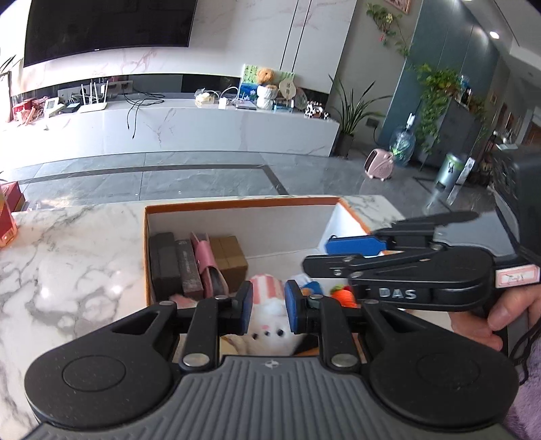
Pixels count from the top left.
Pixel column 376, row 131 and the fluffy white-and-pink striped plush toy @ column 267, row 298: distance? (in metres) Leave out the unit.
2.570
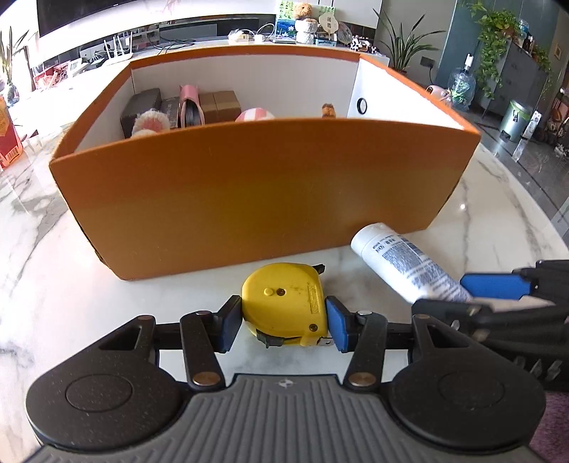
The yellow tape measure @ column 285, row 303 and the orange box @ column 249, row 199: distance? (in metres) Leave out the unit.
0.063
